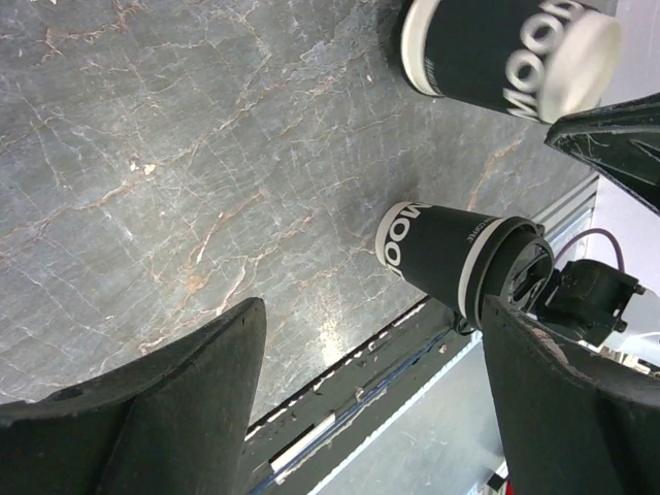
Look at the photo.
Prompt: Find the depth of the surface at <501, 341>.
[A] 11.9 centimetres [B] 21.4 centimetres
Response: [A] 11.9 centimetres

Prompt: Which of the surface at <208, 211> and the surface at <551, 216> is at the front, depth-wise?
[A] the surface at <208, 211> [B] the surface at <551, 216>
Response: [A] the surface at <208, 211>

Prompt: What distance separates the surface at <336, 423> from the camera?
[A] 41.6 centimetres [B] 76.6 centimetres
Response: [A] 41.6 centimetres

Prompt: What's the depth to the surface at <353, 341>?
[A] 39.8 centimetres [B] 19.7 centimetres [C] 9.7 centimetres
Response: [A] 39.8 centimetres

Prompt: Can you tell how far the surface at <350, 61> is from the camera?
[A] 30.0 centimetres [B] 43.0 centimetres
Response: [A] 30.0 centimetres

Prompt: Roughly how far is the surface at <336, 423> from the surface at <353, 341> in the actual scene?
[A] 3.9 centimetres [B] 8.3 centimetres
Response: [B] 8.3 centimetres

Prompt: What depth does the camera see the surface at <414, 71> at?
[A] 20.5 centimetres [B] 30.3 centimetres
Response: [B] 30.3 centimetres

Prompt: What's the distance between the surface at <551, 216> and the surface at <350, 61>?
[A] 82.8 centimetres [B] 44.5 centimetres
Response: [B] 44.5 centimetres

